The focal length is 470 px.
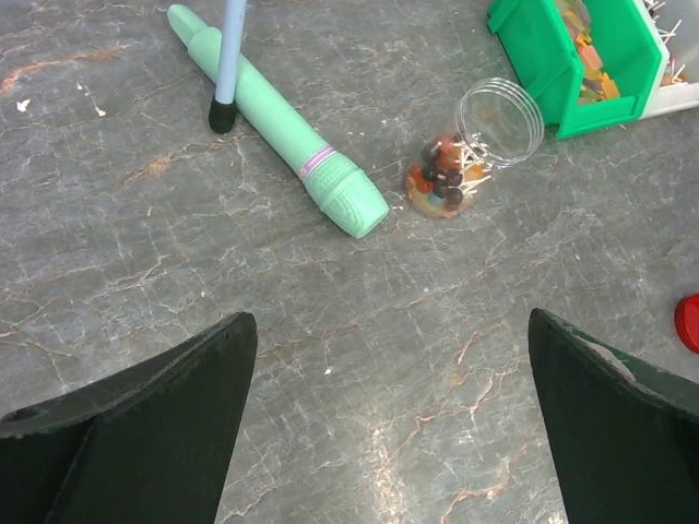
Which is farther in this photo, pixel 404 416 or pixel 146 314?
pixel 404 416

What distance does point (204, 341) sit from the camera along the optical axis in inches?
4.66

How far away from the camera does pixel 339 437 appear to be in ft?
1.132

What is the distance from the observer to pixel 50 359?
0.317 meters

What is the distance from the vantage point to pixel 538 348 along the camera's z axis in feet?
0.432

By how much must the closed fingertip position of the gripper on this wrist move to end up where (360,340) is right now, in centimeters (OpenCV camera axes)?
(-0.3, 4.2, 22.0)

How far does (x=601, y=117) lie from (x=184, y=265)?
0.416 metres

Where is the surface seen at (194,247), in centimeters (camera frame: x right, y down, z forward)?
(-11.2, -1.1, 35.8)

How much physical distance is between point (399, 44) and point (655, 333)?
38.4 cm

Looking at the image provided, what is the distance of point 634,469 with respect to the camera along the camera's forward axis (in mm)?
79

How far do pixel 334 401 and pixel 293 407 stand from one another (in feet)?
0.100

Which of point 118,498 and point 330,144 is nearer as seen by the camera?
point 118,498

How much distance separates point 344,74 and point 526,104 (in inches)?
6.96

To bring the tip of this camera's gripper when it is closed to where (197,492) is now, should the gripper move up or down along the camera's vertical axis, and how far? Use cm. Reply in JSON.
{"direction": "down", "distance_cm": 3.2}

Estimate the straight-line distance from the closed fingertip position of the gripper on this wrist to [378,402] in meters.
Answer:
0.228

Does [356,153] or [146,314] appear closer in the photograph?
[146,314]

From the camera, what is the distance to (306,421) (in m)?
0.343

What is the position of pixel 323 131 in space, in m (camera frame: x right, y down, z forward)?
(-0.021, -0.112, 0.411)

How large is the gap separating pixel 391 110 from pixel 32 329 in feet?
1.059

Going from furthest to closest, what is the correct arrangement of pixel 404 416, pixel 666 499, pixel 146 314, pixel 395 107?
pixel 395 107 > pixel 404 416 > pixel 146 314 > pixel 666 499

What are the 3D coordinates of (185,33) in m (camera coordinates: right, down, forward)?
(-0.128, -0.179, 0.383)

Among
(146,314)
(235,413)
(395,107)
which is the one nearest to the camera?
(235,413)

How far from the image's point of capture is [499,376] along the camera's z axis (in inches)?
15.30

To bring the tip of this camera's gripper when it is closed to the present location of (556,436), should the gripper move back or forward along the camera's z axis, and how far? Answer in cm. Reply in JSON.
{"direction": "back", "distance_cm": 3.1}

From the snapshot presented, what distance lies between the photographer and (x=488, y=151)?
1.015 feet

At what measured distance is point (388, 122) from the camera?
1.411ft

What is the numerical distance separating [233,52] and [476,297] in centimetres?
26.9
